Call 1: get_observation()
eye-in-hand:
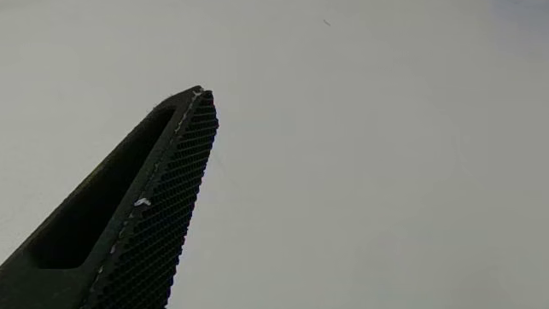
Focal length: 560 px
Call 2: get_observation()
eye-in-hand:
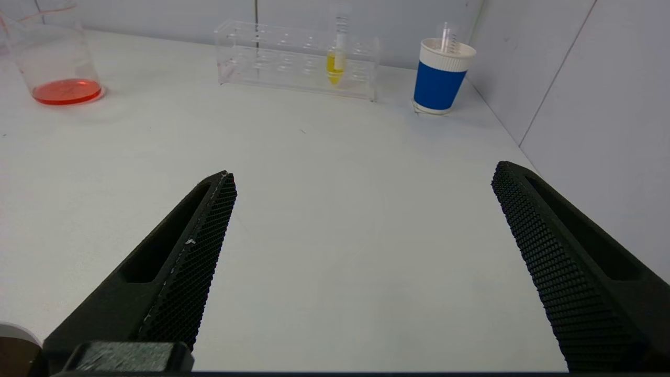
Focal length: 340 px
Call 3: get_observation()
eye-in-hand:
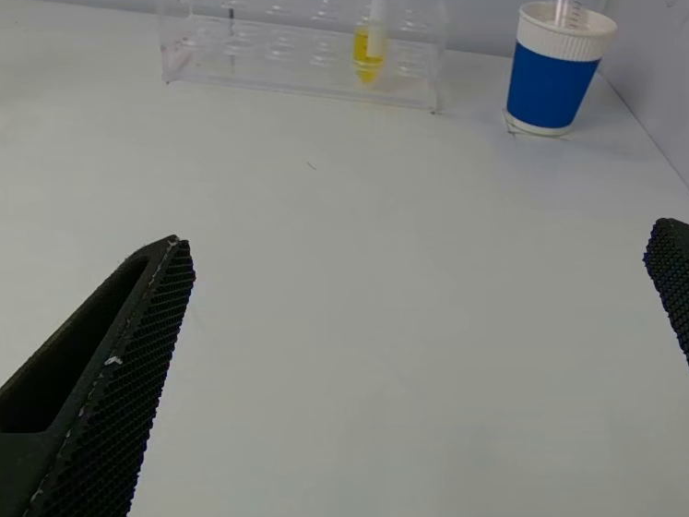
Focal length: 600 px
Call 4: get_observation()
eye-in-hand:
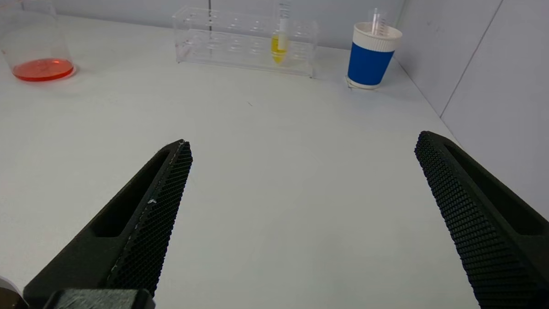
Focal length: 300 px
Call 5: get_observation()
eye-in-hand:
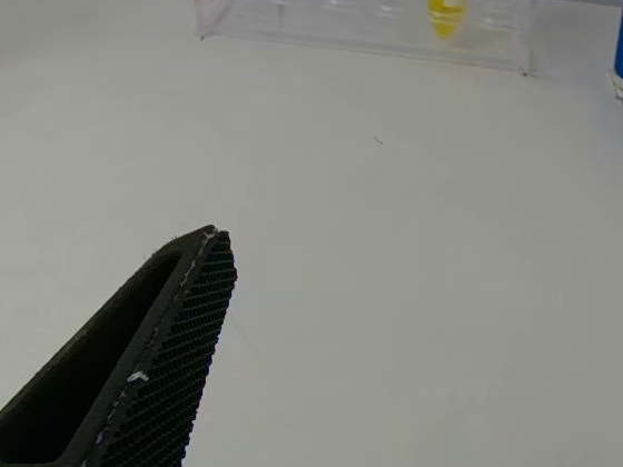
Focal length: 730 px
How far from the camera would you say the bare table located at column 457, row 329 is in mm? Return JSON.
{"result_mm": 300}
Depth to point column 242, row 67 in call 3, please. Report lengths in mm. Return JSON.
{"result_mm": 536}
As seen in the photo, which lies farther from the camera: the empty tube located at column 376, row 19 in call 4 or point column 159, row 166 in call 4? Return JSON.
{"result": "empty tube located at column 376, row 19 in call 4"}
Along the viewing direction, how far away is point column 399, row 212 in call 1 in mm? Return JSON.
{"result_mm": 281}
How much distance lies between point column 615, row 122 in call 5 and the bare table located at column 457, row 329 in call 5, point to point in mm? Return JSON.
{"result_mm": 236}
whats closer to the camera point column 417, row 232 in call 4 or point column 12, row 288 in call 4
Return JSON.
{"result": "point column 12, row 288 in call 4"}
